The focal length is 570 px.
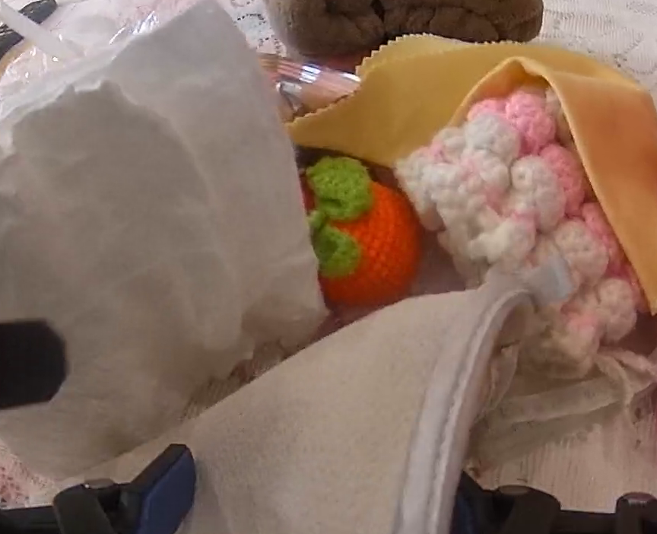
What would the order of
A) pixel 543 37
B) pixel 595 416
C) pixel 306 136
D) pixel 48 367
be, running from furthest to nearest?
pixel 543 37 → pixel 306 136 → pixel 595 416 → pixel 48 367

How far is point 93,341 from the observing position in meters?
0.14

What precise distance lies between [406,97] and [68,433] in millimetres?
150

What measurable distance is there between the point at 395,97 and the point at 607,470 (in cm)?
13.5

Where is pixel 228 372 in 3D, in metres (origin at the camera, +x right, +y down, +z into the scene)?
(-0.031, 0.032, 0.174)

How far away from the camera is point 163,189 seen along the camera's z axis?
5.13 inches

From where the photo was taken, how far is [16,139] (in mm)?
112

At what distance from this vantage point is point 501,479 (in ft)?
0.50

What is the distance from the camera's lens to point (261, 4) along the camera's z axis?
1.199ft

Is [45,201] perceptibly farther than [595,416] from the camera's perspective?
No

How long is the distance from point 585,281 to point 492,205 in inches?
1.34

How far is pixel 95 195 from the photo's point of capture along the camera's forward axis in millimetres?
124

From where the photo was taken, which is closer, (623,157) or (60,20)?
(623,157)

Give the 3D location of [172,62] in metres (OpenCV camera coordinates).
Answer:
(-0.036, -0.049, 0.125)

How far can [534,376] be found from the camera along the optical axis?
0.516ft

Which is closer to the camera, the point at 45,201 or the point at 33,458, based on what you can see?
the point at 45,201

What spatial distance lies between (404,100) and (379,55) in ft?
0.06

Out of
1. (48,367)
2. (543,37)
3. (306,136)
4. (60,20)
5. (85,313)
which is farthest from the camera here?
(60,20)

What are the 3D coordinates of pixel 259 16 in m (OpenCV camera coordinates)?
(-0.044, -0.168, 0.354)

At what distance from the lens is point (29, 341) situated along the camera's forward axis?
10.5 cm

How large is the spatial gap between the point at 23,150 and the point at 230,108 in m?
0.05

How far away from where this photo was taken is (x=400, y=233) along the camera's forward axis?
17.5 centimetres

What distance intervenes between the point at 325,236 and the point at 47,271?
0.08 metres
